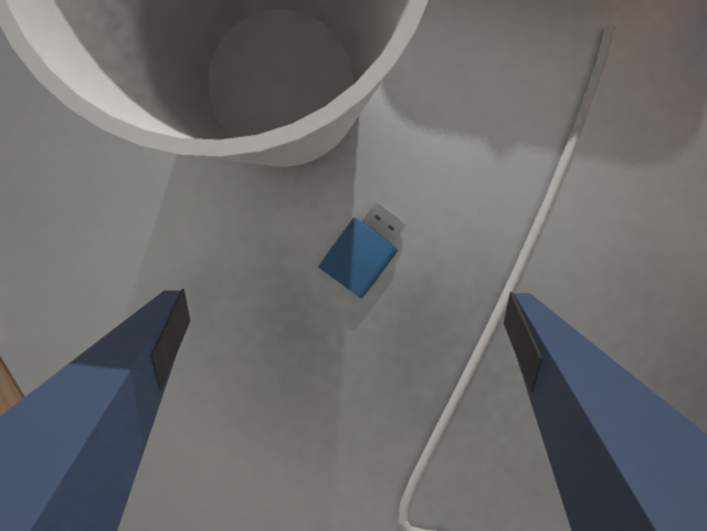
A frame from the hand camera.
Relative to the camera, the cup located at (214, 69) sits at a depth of 19.2 cm.
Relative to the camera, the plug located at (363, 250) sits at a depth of 19.2 cm.
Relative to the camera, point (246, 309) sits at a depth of 20.0 cm.
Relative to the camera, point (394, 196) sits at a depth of 19.8 cm.
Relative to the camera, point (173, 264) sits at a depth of 19.9 cm.
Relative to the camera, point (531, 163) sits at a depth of 19.8 cm.
